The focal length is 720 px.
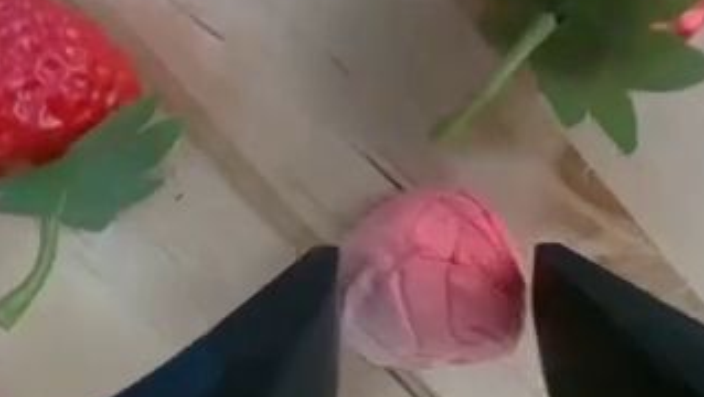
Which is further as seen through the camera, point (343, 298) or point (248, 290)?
point (248, 290)

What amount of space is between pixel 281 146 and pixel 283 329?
5.3 centimetres

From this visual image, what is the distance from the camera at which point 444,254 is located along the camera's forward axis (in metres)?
0.105

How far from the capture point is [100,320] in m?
0.140

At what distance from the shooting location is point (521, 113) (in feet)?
0.384

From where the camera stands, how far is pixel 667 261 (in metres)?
0.122

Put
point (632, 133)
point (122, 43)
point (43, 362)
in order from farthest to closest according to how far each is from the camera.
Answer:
point (43, 362) > point (122, 43) > point (632, 133)

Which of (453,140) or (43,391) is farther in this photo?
(43,391)

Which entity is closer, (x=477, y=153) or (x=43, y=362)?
(x=477, y=153)

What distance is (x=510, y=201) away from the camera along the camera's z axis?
0.122 metres

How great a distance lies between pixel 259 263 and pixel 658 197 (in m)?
0.071

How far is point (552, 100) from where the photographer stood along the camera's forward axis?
10.8cm

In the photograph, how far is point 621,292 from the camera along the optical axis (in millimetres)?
87

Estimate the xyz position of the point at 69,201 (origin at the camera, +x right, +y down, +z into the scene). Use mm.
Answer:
(-45, 0, 115)

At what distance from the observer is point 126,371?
5.63 inches

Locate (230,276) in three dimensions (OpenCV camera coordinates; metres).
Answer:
(-0.022, 0.014, 0.133)

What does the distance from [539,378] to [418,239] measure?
4.5cm

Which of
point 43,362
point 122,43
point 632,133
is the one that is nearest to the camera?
point 632,133

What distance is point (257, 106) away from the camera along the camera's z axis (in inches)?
4.83

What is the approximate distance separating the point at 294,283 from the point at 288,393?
0.023 meters

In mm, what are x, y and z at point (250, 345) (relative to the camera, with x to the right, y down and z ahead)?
(-10, 15, 74)

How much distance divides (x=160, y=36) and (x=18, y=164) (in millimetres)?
32
